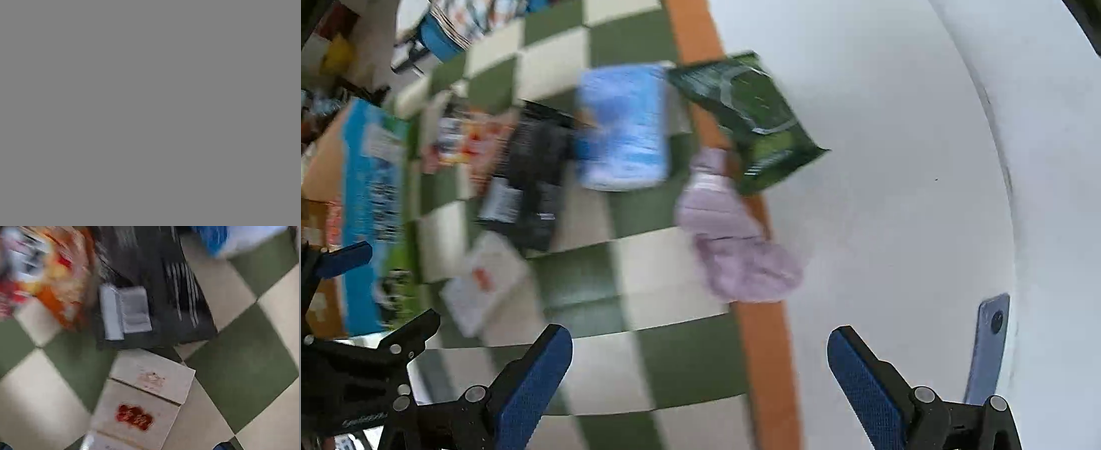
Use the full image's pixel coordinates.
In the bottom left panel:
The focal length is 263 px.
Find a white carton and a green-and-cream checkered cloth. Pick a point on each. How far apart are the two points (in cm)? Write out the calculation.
White carton: at (135, 422), depth ≈ 18.7 cm
Green-and-cream checkered cloth: at (251, 379), depth ≈ 17.9 cm
Gap in the image plane ≈ 9.3 cm
Depth gap = 18.7 − 17.9 = 0.8 cm
Straight-line distance = √(gap in the image plane² + depth gap²) = √(9.3² + 0.8²) = 9.3 cm
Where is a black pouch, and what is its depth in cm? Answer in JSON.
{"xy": [148, 272], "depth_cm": 17.3}
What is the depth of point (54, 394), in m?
0.192
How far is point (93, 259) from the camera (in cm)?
17.7
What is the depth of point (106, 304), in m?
0.178
